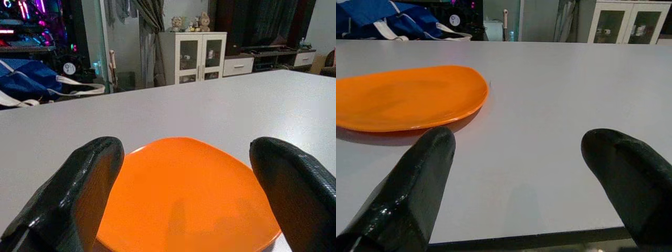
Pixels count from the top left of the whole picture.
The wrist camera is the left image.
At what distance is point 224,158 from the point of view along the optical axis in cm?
35.1

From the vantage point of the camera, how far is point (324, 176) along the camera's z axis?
6.5cm

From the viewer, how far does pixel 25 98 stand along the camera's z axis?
0.748 metres

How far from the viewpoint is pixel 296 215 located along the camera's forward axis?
7.1 cm

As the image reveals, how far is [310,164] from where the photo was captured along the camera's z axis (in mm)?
70

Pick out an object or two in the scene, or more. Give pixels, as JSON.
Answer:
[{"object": "plate", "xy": [183, 194]}]

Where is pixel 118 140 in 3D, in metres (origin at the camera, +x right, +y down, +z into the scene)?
(-0.024, 0.007, 0.101)

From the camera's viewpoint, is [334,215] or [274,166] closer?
[334,215]

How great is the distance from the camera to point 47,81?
81.0 centimetres

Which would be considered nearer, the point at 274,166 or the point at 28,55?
the point at 274,166

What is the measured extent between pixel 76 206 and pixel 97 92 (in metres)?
0.806

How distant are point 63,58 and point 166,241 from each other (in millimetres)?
951

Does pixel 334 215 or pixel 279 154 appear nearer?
pixel 334 215

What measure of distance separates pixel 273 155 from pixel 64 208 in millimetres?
76

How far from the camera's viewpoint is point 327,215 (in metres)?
0.058

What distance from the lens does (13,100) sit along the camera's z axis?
26.85 inches

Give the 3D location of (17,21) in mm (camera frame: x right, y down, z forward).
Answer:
(-756, -527, 1062)
